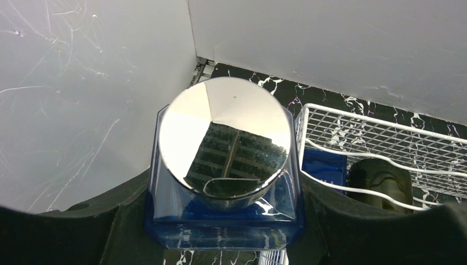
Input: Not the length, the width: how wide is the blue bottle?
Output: 0.055m
